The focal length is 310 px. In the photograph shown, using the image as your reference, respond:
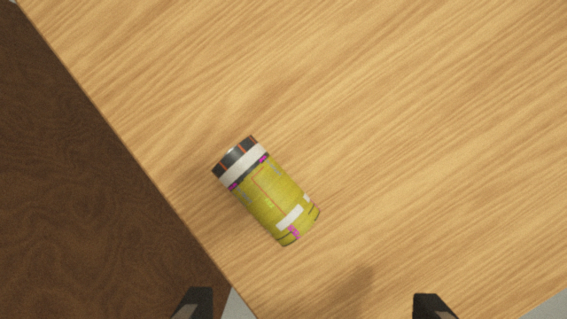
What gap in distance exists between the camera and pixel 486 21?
0.15m

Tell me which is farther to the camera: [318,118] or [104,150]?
[104,150]

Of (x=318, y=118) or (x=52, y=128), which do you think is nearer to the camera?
(x=318, y=118)

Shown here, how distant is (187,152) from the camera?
0.16 meters

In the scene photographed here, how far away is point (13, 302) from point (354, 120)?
0.28 meters

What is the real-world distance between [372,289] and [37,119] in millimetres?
424

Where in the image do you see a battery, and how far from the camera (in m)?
[267, 190], 0.137 m

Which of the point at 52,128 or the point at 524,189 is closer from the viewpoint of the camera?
the point at 524,189

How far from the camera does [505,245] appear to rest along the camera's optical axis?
164 mm

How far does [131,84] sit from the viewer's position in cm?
15.8

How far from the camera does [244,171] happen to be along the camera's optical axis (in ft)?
0.45

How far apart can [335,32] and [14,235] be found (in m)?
0.30

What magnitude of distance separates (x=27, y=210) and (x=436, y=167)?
0.34m

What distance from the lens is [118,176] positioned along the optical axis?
0.45 m

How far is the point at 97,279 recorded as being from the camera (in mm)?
306

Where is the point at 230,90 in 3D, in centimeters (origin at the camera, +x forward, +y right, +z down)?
(15.8, -2.7, -3.5)

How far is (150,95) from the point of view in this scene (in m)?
0.16

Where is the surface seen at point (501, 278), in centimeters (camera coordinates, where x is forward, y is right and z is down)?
(16.6, 11.8, 6.4)
